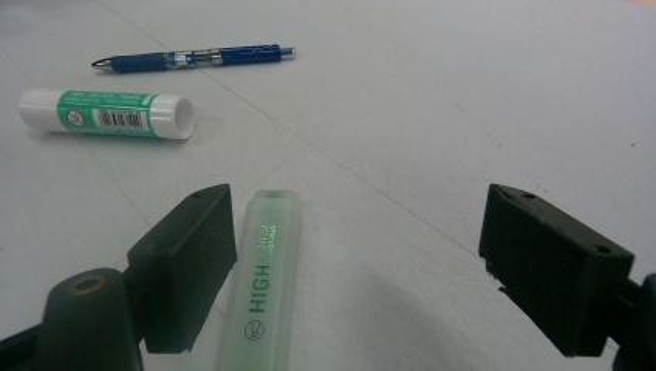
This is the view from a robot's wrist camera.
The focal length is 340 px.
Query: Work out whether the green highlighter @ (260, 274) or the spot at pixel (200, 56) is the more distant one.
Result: Farther: the spot at pixel (200, 56)
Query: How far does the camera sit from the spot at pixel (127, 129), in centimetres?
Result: The spot at pixel (127, 129) sits about 18.9 centimetres away.
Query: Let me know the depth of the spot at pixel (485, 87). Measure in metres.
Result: Depth: 0.221 metres.
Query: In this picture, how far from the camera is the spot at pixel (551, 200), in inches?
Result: Somewhere near 6.5 inches.
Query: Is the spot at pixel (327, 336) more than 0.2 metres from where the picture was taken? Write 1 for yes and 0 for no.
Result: 0
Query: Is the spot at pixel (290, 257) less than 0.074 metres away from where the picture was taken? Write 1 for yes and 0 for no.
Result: 0
